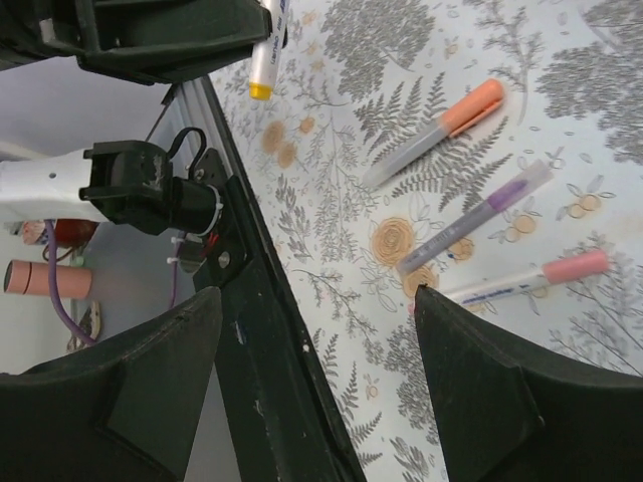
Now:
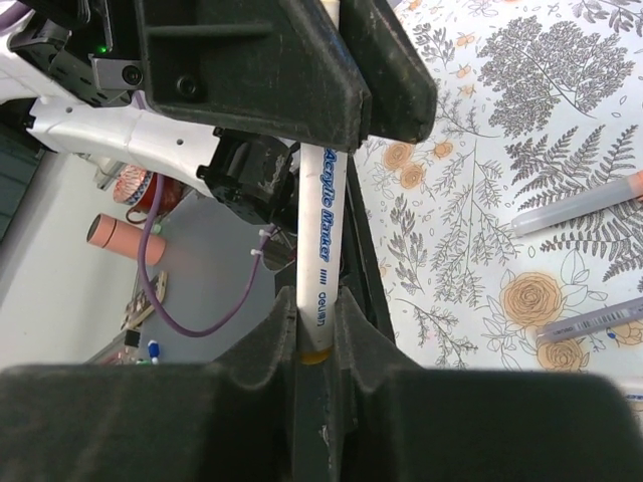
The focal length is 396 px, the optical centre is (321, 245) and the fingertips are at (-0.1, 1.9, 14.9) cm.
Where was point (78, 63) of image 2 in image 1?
out of view
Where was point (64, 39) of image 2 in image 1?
out of view
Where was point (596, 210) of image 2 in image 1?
[425, 151]
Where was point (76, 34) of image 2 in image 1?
out of view
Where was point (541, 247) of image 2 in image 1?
[392, 194]
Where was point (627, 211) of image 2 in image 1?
[447, 148]
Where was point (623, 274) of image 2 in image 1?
[452, 202]
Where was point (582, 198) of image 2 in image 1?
[411, 143]
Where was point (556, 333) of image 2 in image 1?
[407, 262]
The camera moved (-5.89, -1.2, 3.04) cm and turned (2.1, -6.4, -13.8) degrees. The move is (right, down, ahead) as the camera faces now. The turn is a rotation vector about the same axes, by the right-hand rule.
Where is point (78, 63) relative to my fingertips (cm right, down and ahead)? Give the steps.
Same point in image 1: out of view, so can't triangulate
Depth: about 21.9 cm
Right of the camera: about -13.6 cm
Down from the camera: about -10.2 cm
Offset = (right, down, depth) - fingertips = (-13.6, -10.2, 21.9) - (-0.1, 1.9, 14.9) = (-13.5, -12.1, 7.0) cm
Between the fingers? no
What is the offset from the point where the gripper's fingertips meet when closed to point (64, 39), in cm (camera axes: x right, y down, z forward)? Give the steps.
Same point in image 1: out of view, so can't triangulate
Depth: about 22.1 cm
Right of the camera: about -14.6 cm
Down from the camera: about -11.7 cm
Offset = (right, down, depth) - fingertips = (-14.6, -11.7, 22.1) - (-0.1, 1.9, 14.9) = (-14.5, -13.6, 7.2) cm
Between the fingers? no
